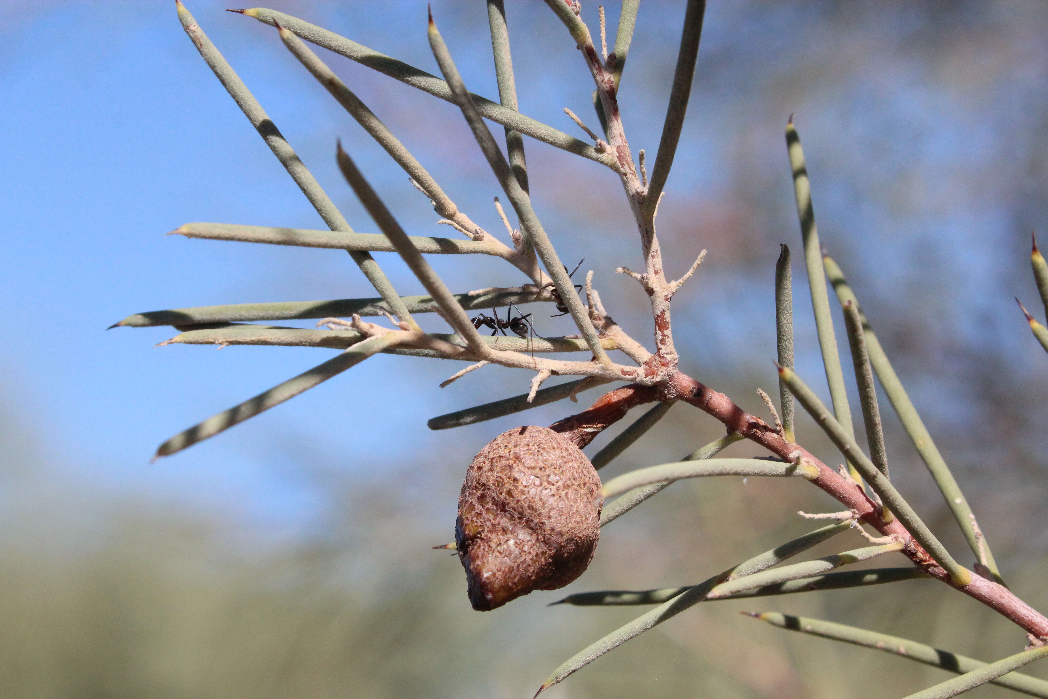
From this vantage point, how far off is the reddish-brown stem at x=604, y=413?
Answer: Around 114 millimeters.
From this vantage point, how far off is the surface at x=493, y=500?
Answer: Around 104 millimeters.
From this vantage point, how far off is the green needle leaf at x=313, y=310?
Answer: Around 97 millimeters.
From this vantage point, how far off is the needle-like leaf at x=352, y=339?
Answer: Around 97 millimeters.
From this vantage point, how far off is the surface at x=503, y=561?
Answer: Around 100 millimeters.
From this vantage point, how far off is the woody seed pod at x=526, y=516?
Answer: Around 101 millimeters.
